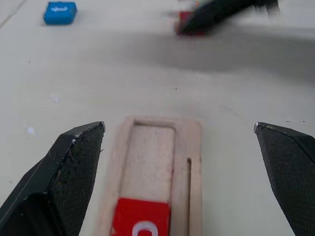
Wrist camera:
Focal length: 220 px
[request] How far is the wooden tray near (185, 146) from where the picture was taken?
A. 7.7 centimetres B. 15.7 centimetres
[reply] B
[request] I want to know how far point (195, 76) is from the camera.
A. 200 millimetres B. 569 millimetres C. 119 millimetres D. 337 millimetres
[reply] A
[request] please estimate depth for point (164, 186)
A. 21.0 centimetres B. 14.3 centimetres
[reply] B
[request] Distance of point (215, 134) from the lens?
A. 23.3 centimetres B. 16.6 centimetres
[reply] B
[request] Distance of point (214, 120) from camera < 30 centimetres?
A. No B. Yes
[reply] B
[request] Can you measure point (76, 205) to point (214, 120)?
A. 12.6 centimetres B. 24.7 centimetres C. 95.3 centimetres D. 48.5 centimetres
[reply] A
